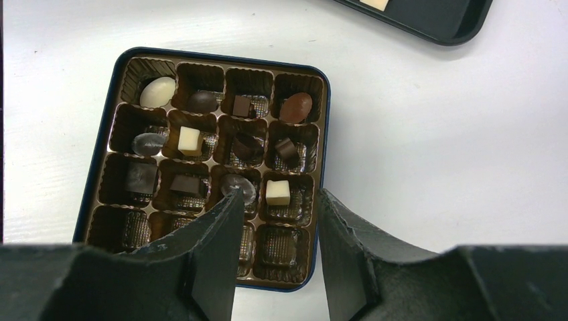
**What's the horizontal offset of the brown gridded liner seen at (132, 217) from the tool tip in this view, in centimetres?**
13.7 cm left, approximately.

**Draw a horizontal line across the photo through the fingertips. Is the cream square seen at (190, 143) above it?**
Yes.

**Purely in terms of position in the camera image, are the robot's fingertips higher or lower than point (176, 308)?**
The robot's fingertips are higher in the camera image.

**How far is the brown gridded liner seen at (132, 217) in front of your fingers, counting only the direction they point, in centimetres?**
4.7 cm along the approach axis.

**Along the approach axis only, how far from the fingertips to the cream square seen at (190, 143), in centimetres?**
9.0 cm ahead.

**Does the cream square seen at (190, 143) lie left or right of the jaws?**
Left, as far as I can tell.

